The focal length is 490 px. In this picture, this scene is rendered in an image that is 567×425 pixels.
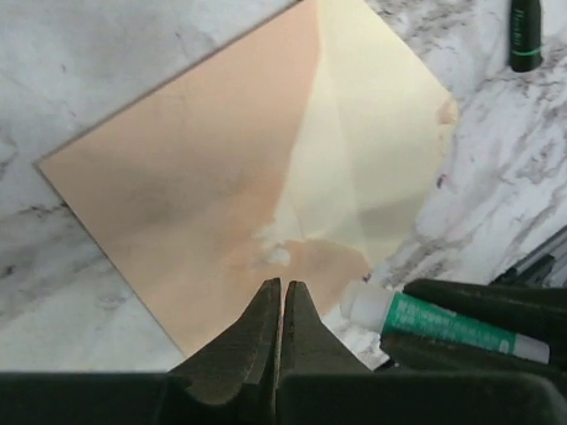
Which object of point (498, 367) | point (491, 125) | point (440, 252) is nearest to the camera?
point (498, 367)

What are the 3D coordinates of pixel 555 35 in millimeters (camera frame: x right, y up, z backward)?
(193, 126, -335)

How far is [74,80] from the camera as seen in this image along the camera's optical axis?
138 mm

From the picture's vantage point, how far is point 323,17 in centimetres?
18.7

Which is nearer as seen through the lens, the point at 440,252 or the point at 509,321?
the point at 509,321

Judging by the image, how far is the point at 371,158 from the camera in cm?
24.4

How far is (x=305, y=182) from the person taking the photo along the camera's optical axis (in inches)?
8.59

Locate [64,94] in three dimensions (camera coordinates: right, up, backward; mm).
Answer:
(-60, 33, -138)

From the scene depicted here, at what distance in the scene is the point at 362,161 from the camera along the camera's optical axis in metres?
0.240

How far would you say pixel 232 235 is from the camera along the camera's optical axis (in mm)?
200

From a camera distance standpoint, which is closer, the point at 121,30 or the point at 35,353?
the point at 121,30

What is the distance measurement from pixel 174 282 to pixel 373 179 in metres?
0.119

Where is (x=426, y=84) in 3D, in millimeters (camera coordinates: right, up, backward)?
(75, 67, -252)

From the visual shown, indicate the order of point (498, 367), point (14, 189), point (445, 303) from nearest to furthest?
point (14, 189) → point (498, 367) → point (445, 303)

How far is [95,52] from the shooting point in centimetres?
13.9

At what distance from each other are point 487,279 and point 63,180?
1.298 feet

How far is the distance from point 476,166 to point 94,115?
26.4cm

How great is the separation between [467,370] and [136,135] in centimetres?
13.5

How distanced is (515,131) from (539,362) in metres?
0.239

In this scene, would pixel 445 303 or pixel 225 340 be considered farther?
pixel 445 303

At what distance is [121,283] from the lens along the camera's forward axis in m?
0.174

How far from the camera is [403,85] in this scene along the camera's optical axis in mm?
239
